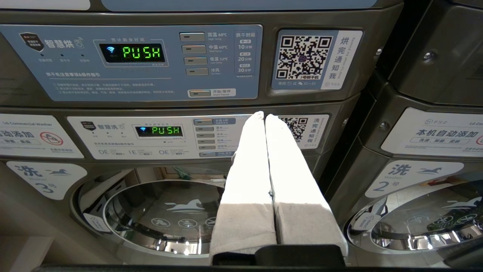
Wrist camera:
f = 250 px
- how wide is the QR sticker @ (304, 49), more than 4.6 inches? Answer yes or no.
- No.
